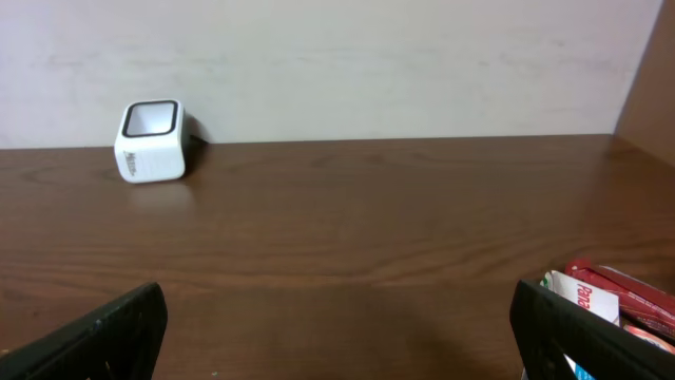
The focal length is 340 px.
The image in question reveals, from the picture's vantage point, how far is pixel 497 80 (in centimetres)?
57.6

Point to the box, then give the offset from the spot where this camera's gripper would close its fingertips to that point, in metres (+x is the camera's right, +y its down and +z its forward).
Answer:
(582,293), offset (0.216, 0.057, 0.199)

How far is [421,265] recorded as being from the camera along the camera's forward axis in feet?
1.140

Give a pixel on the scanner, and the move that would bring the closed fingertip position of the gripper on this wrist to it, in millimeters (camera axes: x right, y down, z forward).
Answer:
(151, 139), offset (-249, -101, 369)

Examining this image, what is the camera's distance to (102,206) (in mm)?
444

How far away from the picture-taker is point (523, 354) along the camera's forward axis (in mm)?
90

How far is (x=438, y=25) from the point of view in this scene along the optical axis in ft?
1.729

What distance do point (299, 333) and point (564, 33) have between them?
600mm

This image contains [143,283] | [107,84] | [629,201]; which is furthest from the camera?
[107,84]

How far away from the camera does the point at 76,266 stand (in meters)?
0.350

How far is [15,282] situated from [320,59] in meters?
0.467

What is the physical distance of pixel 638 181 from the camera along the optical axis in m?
0.486

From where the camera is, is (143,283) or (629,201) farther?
(629,201)

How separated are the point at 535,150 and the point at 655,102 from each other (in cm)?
19.9

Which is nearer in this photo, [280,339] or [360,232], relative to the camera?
[280,339]

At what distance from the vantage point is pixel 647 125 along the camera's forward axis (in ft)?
1.868

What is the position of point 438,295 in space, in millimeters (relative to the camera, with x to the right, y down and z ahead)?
(95, 98, 313)

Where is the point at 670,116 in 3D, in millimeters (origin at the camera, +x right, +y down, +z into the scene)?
(524, -112, 530)

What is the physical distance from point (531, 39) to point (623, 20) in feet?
0.472
